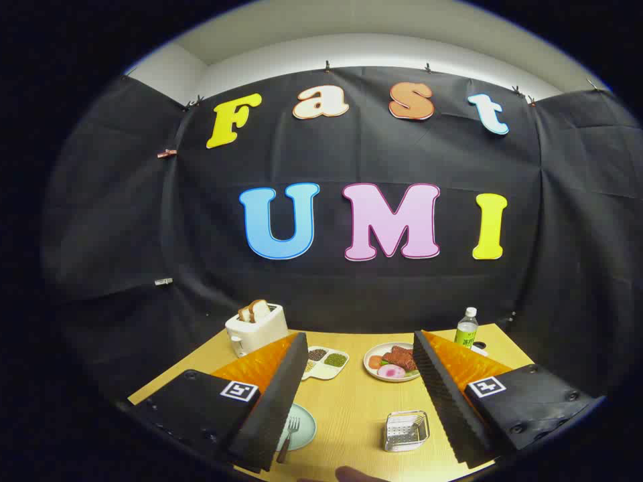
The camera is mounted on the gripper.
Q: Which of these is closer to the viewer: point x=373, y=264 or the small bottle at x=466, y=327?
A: the small bottle at x=466, y=327
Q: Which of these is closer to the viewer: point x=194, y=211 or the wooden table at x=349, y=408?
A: the wooden table at x=349, y=408
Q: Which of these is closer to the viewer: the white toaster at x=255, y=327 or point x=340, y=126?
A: the white toaster at x=255, y=327
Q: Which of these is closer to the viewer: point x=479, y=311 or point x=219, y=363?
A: point x=219, y=363
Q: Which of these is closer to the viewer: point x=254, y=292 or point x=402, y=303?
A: point x=402, y=303
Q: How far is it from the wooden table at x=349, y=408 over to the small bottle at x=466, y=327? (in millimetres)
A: about 387 mm
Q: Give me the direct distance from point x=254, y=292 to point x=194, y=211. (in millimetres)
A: about 525 mm
